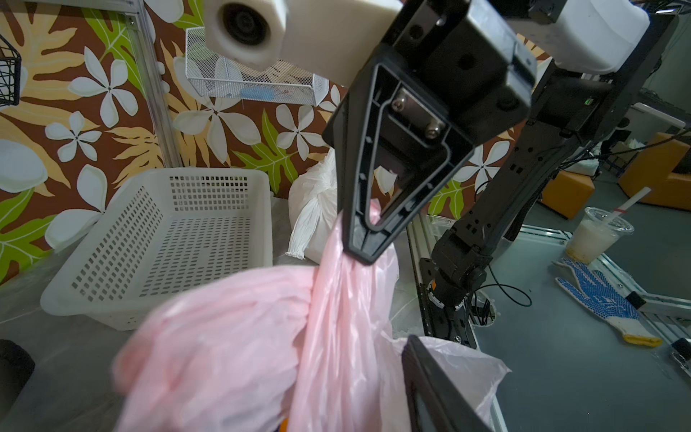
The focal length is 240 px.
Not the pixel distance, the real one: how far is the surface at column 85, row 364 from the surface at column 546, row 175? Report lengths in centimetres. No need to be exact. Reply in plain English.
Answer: Taking depth into account, the surface at column 85, row 364 and the surface at column 546, row 175 are 68 centimetres apart.
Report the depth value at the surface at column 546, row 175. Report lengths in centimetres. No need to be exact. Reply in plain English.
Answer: The z-distance from the camera to the surface at column 546, row 175 is 34 centimetres.
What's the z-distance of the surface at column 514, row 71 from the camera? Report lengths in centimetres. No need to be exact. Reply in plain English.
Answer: The distance between the lens and the surface at column 514, row 71 is 10 centimetres.
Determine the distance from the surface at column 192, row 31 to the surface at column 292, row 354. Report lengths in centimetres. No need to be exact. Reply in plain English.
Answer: The actual distance between the surface at column 192, row 31 and the surface at column 292, row 354 is close to 63 centimetres.
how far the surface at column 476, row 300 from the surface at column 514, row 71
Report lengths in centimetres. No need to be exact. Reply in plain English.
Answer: The vector from the surface at column 476, row 300 to the surface at column 514, row 71 has a length of 50 centimetres.
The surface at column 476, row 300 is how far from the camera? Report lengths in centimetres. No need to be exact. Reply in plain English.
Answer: Looking through the camera, the surface at column 476, row 300 is about 50 centimetres away.
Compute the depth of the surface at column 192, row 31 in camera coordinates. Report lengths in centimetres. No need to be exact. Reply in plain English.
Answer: From the lens, the surface at column 192, row 31 is about 48 centimetres away.
